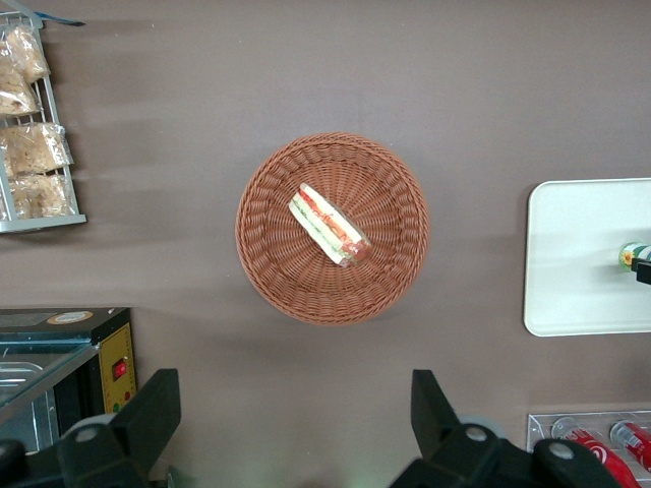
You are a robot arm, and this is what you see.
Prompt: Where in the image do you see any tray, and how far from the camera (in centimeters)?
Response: x=579, y=255, 63.5 cm

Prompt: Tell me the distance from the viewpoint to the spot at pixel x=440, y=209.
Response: 62.4 cm

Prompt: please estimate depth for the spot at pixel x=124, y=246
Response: 62.2 cm

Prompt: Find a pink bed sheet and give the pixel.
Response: I can't find the pink bed sheet in this picture.

